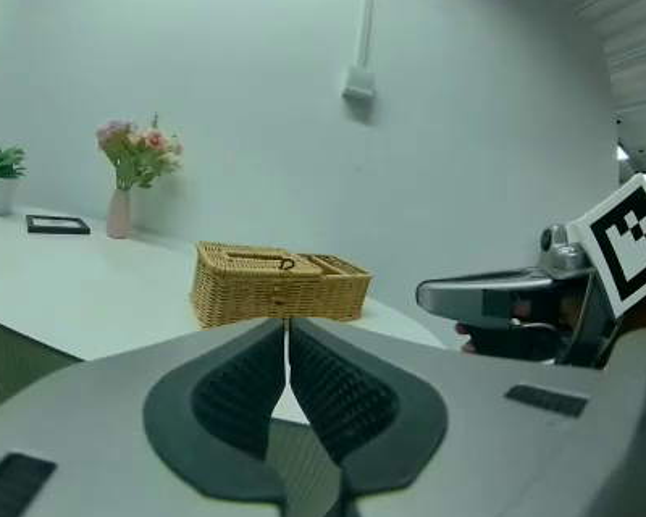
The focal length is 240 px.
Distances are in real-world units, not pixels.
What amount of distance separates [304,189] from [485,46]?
1.022 m

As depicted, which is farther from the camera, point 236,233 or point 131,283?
point 236,233

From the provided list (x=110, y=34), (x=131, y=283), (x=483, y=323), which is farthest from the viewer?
(x=110, y=34)

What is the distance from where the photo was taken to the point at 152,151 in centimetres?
45.3

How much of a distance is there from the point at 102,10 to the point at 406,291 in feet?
5.187

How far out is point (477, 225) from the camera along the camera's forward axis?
34.31 inches

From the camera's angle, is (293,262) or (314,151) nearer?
(293,262)

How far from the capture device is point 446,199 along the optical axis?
2.683 feet

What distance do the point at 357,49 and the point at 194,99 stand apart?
0.571 m

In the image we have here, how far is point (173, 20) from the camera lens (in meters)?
0.473

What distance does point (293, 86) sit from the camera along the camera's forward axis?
0.622 m

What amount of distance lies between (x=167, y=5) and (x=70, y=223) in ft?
2.673

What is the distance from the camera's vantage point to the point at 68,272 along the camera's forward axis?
0.295 meters

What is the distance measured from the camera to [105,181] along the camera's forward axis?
57.8 centimetres

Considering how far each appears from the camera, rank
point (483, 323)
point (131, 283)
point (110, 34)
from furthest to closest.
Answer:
point (110, 34) → point (131, 283) → point (483, 323)

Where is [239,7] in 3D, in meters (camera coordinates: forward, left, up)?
(0.508, 0.256, 0.824)

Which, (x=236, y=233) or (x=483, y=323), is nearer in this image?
(x=483, y=323)

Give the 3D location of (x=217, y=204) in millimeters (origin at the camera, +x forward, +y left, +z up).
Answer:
(670, 315, 154)

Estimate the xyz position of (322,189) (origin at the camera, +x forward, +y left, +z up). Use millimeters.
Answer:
(720, 0, 206)

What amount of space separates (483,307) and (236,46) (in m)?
0.882

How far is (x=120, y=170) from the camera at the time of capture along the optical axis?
18.27 inches

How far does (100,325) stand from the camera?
0.785 ft

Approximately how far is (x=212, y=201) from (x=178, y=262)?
236 mm
